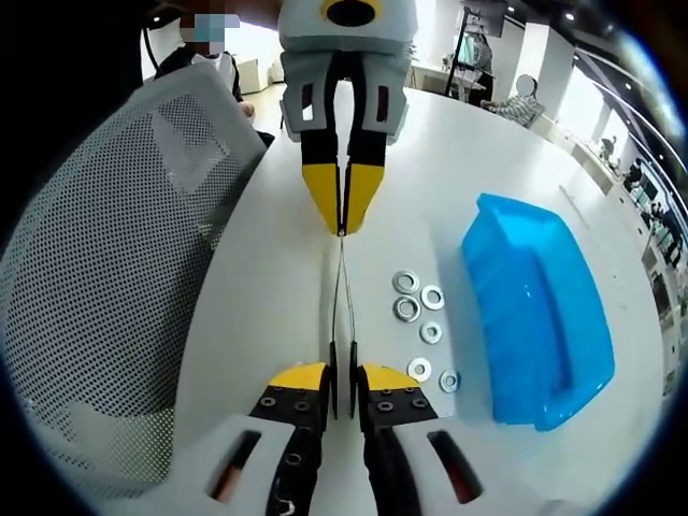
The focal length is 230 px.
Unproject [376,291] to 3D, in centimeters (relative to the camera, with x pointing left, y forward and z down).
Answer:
(-2.1, 15.6, 2.0)

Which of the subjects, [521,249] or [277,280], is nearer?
[277,280]

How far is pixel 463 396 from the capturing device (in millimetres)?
114

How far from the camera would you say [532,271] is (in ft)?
0.558

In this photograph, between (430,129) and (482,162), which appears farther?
(430,129)

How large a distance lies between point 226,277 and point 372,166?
13.0 centimetres

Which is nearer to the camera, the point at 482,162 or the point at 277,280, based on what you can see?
the point at 277,280

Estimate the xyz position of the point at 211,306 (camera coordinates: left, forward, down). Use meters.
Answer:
(0.097, 0.142, 0.032)

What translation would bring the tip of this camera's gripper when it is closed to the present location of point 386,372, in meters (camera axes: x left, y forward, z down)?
(-0.015, -0.028, -0.010)

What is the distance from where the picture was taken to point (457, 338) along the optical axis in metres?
0.138

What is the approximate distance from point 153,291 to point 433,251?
0.235m

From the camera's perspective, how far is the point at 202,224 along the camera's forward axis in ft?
0.627

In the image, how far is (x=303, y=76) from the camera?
0.342ft

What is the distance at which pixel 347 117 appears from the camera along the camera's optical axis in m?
0.338

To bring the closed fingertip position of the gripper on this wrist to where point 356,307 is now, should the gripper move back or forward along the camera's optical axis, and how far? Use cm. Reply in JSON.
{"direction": "forward", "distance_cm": 2.3}

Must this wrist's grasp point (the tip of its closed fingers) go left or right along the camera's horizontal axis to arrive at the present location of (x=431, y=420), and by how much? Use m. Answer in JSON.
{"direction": "right", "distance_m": 0.023}

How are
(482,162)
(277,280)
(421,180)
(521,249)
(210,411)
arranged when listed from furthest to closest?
1. (482,162)
2. (421,180)
3. (521,249)
4. (277,280)
5. (210,411)

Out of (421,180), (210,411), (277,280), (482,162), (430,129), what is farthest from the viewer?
(430,129)

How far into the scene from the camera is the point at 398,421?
0.194ft

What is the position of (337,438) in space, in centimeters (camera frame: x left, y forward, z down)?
(0.5, 10.1, 9.9)

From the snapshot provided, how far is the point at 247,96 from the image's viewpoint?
2791mm

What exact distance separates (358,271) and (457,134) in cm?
36.7

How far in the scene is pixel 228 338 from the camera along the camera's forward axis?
0.428 ft

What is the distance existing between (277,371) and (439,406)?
0.333 ft

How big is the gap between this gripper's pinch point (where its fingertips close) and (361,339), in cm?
1.9

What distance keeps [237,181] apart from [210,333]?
0.590 ft

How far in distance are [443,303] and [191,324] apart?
7.19 inches
